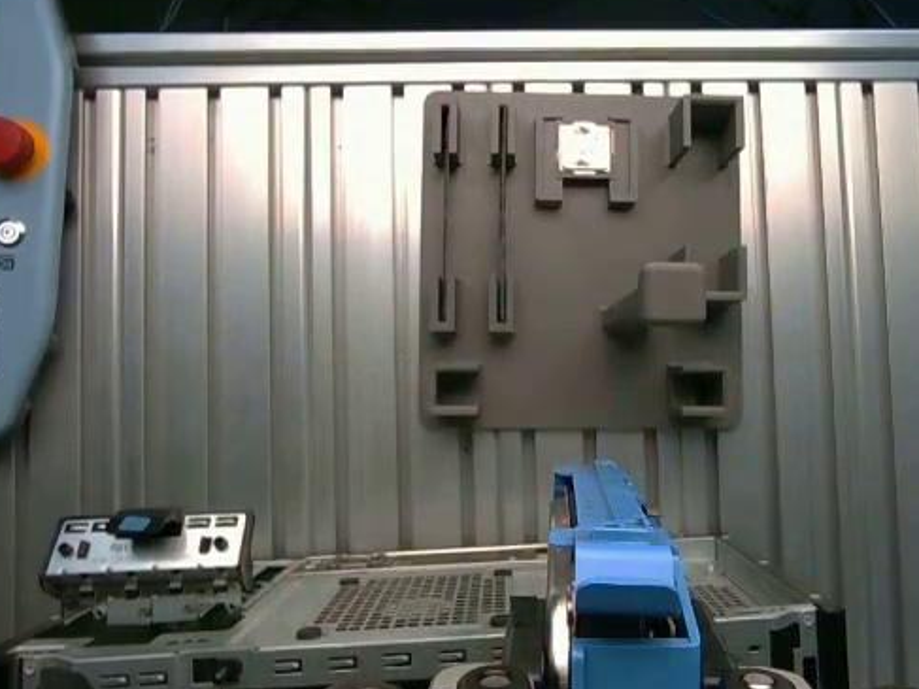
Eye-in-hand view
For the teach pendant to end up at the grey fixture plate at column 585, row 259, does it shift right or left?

right

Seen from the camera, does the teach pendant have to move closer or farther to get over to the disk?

closer

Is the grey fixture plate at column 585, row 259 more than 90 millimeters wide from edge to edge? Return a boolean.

True

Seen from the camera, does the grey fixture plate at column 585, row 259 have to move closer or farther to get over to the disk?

closer

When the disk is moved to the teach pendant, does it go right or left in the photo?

left

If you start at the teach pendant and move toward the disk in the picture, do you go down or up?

down

